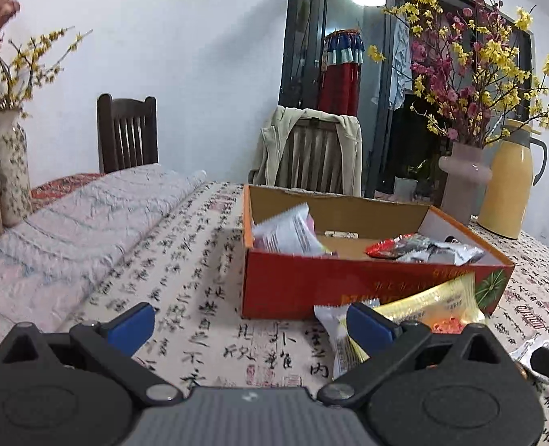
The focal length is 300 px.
Which lies at the greater depth: the yellow thermos jug at (506, 189) or the spot at pixel (405, 218)? Tell me briefly.
=> the yellow thermos jug at (506, 189)
For this image, is the camera closer to the spot at pixel (398, 26) or not, when compared with the yellow snack packet at (430, 302)?
=> no
Between the red cardboard box at (337, 286) and the folded quilt at (67, 245), which is further from where the shot was taken? Tell me briefly.
=> Probably the folded quilt.
